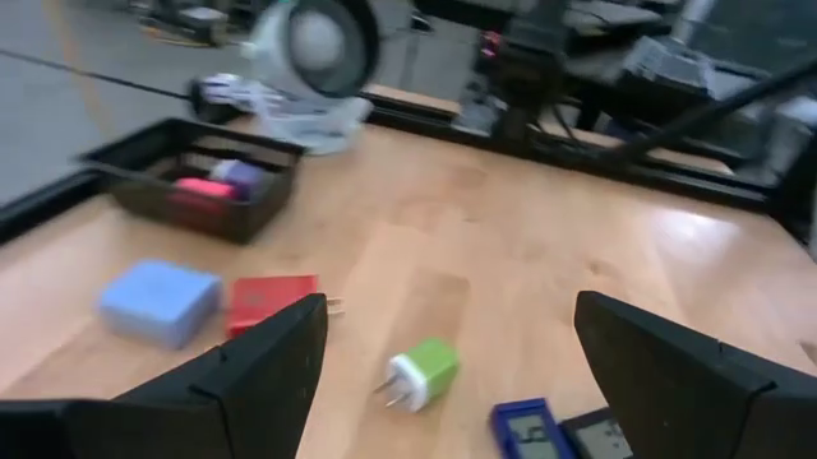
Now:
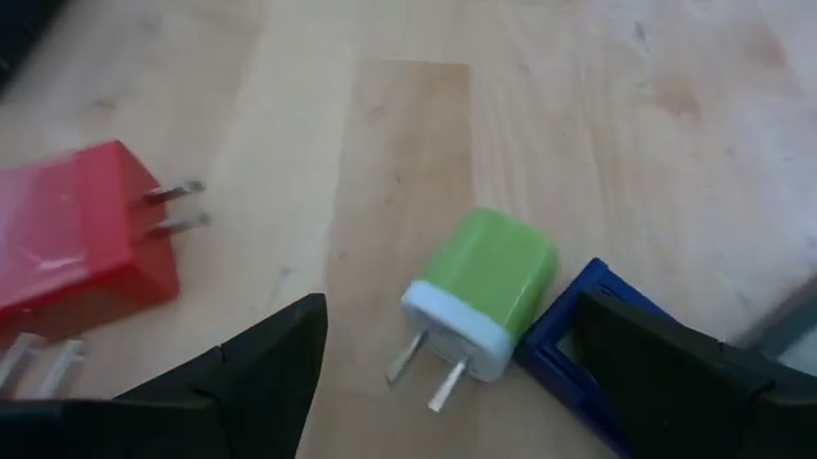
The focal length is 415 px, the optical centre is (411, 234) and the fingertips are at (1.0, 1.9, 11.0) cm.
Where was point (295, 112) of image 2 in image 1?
[380, 282]
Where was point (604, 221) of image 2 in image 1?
[516, 367]
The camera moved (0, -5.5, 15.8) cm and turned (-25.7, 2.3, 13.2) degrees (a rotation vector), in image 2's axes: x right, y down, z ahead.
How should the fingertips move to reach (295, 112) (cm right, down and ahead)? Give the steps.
Match in image 1: (380, 282)
Lens distortion: small
Without the rotation = (380, 282) rotated by (25.7, -2.3, -13.2) degrees = (351, 100)
Disparity in x = 351 - 295 = 56 px
Pixels from centre = 351 - 411 = -60 px
Depth = (focal length × move right - pixels from centre × move ahead) / disparity = (415 × 0 - (-60) × 15.8) / 56 = (0 - (-948)) / 56 = 948 / 56 = 16.9 cm
Right of the camera = (x - centre x) × depth / focal length = (295 - 411) × 16.9 / 415 = -4.7 cm
Down from the camera = (y - centre y) × depth / focal length = (112 - 234) × 16.9 / 415 = -5.0 cm
From the fingertips = (right, down, depth) - fingertips = (-4.7, -5.0, 16.9) - (1.0, 1.9, 11.0) = (-5.7, -6.9, 5.9) cm
Between the fingers? no
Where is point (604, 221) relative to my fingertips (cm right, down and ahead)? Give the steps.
Match in image 1: (516, 367)
Lens distortion: small
Without the rotation = (516, 367) rotated by (25.7, -2.3, -13.2) degrees = (501, 153)
Disparity in x = 501 - 604 = -103 px
Pixels from centre = 501 - 411 = 90 px
Depth = (focal length × move right - pixels from centre × move ahead) / disparity = (415 × 0 - 90 × 15.8) / (-103) = (0 - 1422) / (-103) = -1422 / (-103) = 13.8 cm
Right of the camera = (x - centre x) × depth / focal length = (604 - 411) × 13.8 / 415 = 6.4 cm
Down from the camera = (y - centre y) × depth / focal length = (221 - 234) × 13.8 / 415 = -0.4 cm
From the fingertips = (right, down, depth) - fingertips = (6.4, -0.4, 13.8) - (1.0, 1.9, 11.0) = (5.4, -2.3, 2.8) cm
Between the fingers? no
